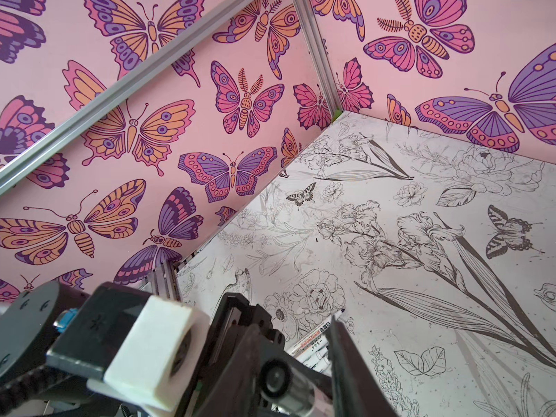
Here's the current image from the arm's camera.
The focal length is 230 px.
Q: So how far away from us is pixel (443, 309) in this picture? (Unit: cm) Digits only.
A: 33.9
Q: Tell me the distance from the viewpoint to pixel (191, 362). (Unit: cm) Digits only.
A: 10.9
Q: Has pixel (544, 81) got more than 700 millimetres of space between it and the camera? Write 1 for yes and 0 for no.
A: 0
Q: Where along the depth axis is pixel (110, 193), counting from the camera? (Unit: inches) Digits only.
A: 23.7
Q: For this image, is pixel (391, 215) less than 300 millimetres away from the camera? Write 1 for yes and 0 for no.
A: 0
